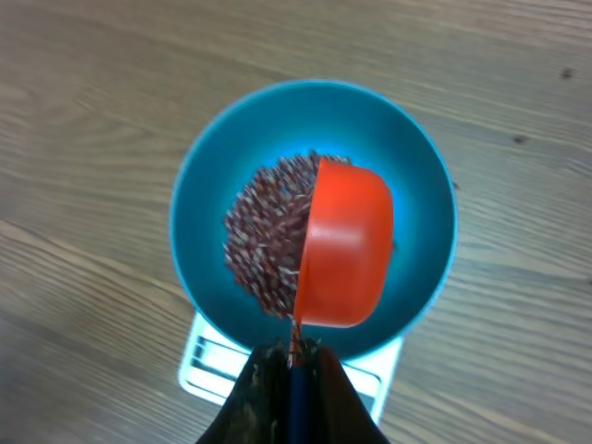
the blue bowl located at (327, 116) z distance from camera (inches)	10.8
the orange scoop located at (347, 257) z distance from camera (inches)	5.0
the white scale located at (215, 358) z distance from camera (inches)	12.0
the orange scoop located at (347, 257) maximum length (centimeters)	5.6
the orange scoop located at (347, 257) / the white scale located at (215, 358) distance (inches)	8.6
